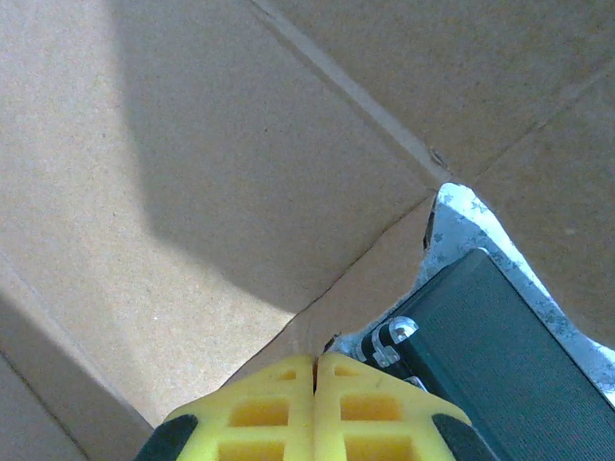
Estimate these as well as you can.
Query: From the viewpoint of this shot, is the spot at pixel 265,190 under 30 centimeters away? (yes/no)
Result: Yes
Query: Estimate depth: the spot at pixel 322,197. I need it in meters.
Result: Estimated at 0.160 meters.
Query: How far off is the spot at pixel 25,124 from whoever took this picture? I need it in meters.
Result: Maybe 0.157 meters.
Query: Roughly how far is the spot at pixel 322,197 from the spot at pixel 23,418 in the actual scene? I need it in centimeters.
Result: Looks like 17.3 centimeters.
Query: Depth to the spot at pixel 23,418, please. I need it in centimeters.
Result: Roughly 17.7 centimeters from the viewpoint.
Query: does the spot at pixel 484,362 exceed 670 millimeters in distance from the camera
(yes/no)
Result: No
